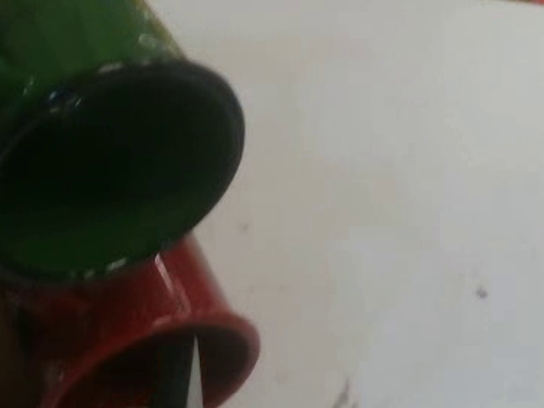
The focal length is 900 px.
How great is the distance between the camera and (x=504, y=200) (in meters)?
0.543

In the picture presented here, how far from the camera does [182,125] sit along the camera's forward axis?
0.296 meters

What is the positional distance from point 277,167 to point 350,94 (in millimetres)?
75

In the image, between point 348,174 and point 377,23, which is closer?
point 348,174

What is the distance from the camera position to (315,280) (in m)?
0.507

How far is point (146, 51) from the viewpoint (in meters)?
0.252

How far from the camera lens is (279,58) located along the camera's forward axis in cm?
59.1

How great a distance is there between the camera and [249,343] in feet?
1.251

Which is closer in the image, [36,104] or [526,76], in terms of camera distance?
[36,104]

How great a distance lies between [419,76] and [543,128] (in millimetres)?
83

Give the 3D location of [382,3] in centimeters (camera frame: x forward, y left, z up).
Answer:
(62.4, -7.5, 13.8)

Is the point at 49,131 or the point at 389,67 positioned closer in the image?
the point at 49,131

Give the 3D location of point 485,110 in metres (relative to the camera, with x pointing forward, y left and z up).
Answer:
(0.578, -0.134, 0.059)

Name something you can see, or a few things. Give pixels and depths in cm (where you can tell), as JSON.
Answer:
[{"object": "green mug", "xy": [88, 143], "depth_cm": 31.6}, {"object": "red mug", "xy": [133, 344]}]

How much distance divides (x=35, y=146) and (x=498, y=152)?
0.332m

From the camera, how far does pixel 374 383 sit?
476 millimetres

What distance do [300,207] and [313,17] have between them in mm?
153

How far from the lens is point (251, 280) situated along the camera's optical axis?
504mm
